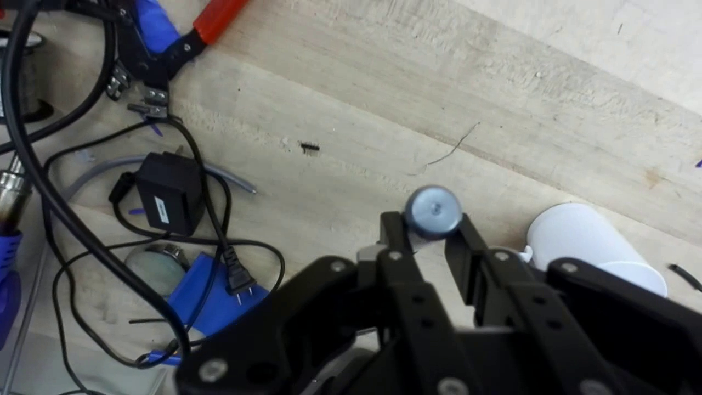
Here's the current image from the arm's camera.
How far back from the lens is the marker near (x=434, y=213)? 0.155 m
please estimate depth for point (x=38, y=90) 0.318 m
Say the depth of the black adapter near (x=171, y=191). 0.297 m
